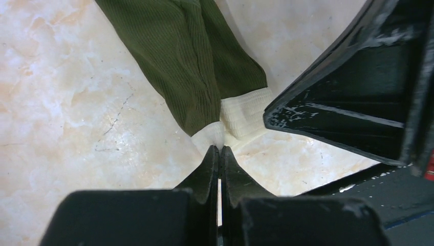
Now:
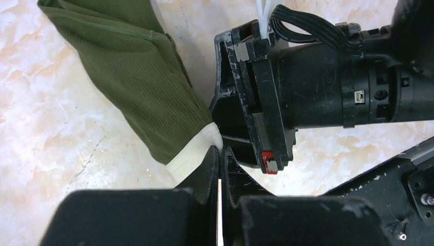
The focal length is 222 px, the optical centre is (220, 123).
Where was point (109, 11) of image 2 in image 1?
out of view
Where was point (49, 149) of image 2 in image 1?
[77, 105]
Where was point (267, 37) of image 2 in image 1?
moved
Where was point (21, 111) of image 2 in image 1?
[47, 64]
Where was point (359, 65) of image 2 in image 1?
moved
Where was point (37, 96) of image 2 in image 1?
[62, 47]
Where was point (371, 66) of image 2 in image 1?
moved
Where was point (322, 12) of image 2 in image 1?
out of view
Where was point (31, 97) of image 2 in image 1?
[56, 48]
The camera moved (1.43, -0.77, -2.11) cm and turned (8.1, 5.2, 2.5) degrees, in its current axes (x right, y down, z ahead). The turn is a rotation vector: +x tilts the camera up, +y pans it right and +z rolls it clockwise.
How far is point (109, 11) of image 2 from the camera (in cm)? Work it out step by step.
In image 1: out of view, so can't triangulate
Estimated depth ~ 20.7 cm
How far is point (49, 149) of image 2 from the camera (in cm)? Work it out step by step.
In image 1: (77, 105)
Lens distortion: small
With the camera's turn undone = (77, 105) rotated by (-8.1, -5.2, -2.5) degrees = (47, 143)
Shift in y = 143 - 149 = -6 px, too small to triangulate
Estimated depth ~ 21.5 cm
